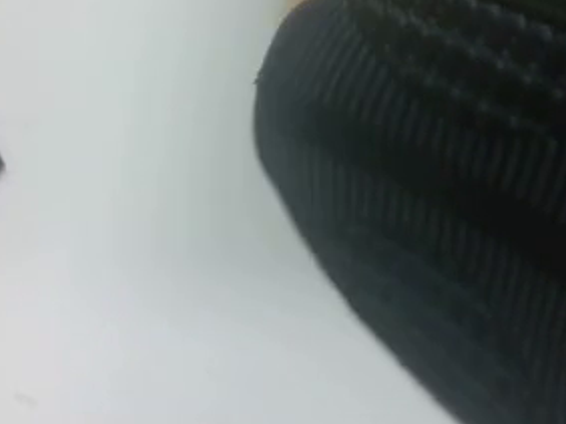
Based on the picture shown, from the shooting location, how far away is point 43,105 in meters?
0.679

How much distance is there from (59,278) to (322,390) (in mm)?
177

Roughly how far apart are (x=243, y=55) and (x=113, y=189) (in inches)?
3.88

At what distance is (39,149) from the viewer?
26.35 inches

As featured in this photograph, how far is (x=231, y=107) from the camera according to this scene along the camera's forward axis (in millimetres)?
597

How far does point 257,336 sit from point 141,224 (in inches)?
3.90

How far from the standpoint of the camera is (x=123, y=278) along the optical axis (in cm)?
60.6

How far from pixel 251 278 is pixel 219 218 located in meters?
0.039

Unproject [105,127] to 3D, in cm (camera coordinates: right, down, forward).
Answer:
(-9.4, -4.5, 64.5)

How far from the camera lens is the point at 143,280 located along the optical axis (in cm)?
59.8

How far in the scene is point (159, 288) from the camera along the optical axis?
591 mm

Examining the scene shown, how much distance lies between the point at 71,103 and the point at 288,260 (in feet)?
0.602

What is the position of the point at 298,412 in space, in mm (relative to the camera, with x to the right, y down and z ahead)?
(7, 86, 525)

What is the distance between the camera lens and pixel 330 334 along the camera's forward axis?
1.728 feet

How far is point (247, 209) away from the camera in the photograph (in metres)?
0.573

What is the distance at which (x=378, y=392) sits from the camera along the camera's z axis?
505 mm

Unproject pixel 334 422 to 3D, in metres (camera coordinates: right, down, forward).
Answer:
(0.022, 0.088, 0.513)

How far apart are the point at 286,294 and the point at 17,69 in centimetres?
24.8
